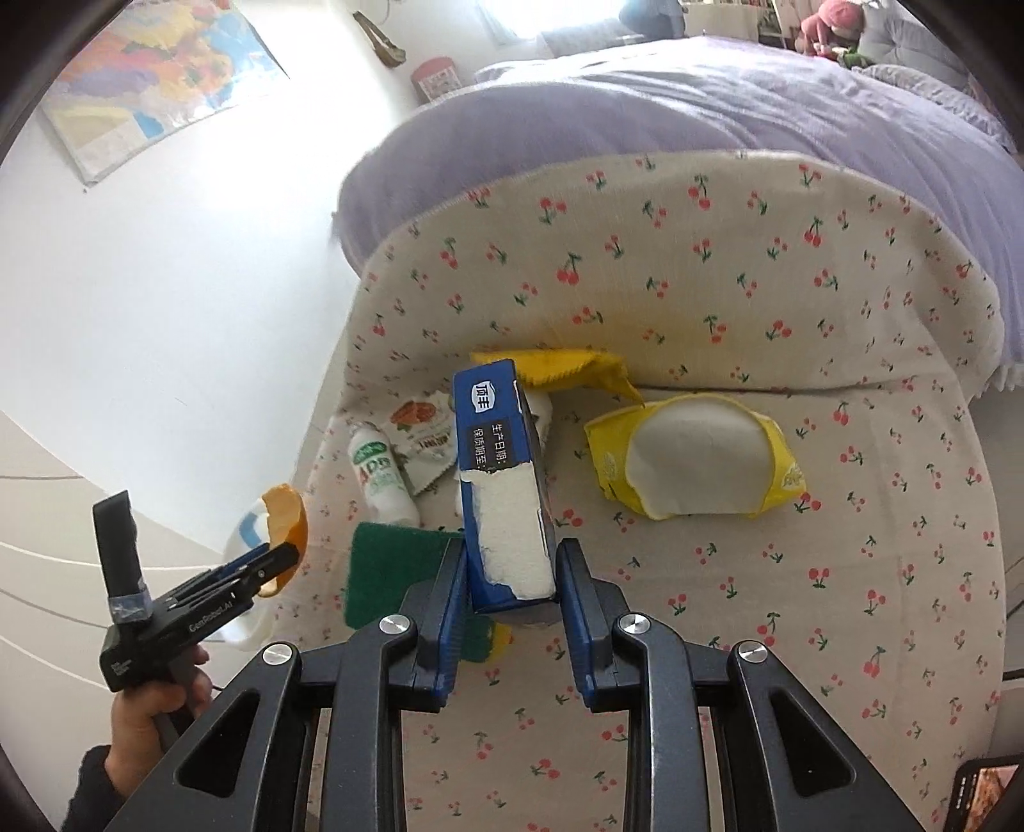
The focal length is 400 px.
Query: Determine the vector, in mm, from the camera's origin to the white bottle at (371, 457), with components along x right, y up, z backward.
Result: (-113, -6, -296)
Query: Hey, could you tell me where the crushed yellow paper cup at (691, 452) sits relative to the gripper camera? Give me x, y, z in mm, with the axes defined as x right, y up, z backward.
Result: (86, -1, -180)
